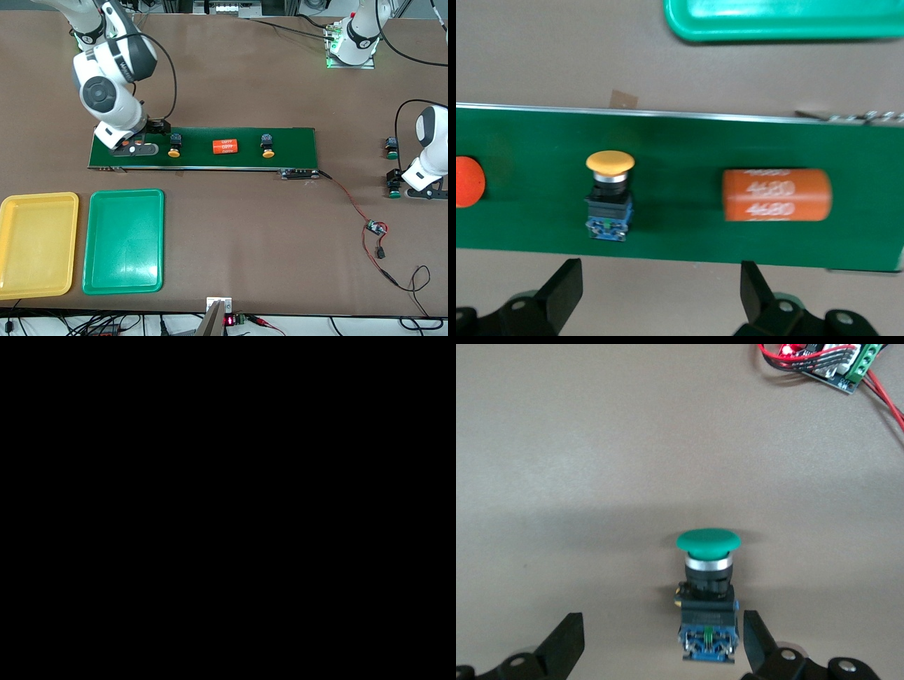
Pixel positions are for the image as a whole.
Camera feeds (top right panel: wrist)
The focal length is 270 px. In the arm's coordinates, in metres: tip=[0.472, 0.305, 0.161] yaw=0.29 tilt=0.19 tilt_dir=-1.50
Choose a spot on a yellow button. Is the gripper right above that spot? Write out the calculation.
Yellow button: at (608, 195)
Going straight down, the gripper lands at: (673, 201)
Error right in the image ≈ -0.053 m
Error up in the image ≈ 0.016 m
Image right, in the arm's axes = (cos(yaw), sin(yaw)) = (cos(0.29), sin(0.29)) = (0.958, 0.286)
Image up, in the arm's axes = (-sin(yaw), cos(yaw)) = (-0.286, 0.958)
Move = error right × image right + error up × image up = -0.053 × (0.958, 0.286) + 0.016 × (-0.286, 0.958) = (-0.055, 0.000) m
Goal = tip + move = (0.472, 0.305) + (-0.055, 0.000) = (0.417, 0.305) m
Distance to move = √((-0.055)² + 0.000²) = 0.055 m
Lined up (within 0.02 m)? 0.055 ≥ 0.02, so no
